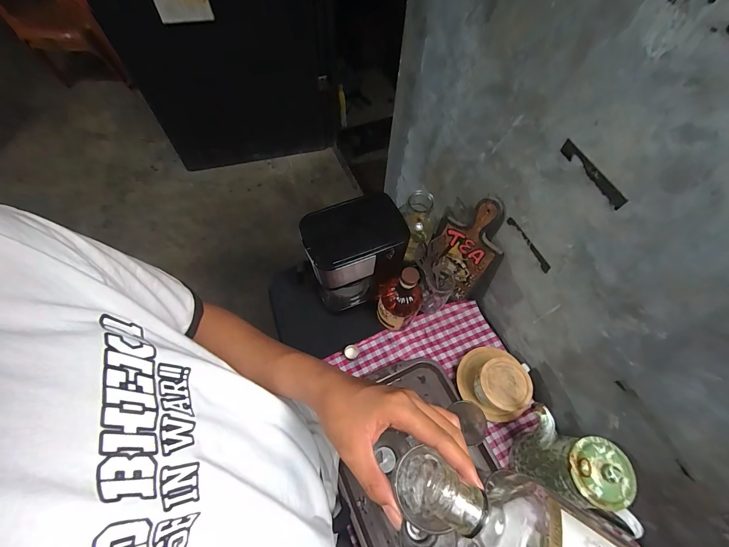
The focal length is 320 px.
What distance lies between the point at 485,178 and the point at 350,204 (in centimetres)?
29.1

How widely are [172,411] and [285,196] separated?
1.867 metres

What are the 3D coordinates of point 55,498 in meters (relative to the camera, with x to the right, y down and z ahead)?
(-0.139, 0.101, 0.146)

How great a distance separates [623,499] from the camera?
47.5 cm

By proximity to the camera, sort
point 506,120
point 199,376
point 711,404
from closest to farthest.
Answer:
point 199,376 < point 711,404 < point 506,120

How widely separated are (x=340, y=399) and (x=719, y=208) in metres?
0.440

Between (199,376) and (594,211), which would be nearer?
(199,376)

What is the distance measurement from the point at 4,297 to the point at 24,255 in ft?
0.083

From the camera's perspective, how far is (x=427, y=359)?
0.758 metres

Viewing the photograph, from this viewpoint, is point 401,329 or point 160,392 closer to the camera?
point 160,392

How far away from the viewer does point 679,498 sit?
1.637 ft

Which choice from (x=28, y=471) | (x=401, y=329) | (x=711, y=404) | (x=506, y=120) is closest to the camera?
(x=28, y=471)

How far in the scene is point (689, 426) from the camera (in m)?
0.448

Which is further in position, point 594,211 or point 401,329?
point 401,329

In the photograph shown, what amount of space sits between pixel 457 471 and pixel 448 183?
2.303 ft

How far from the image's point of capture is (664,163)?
371 millimetres

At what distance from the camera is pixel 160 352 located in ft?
0.733

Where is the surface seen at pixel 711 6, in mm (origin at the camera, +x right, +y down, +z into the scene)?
(322, -248, 301)

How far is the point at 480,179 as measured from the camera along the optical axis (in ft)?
2.297

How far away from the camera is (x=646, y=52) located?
355 millimetres

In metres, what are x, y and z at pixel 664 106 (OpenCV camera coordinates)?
(0.329, -0.183, 0.355)

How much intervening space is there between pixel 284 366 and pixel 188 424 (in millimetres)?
112

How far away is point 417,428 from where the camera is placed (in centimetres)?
25.1
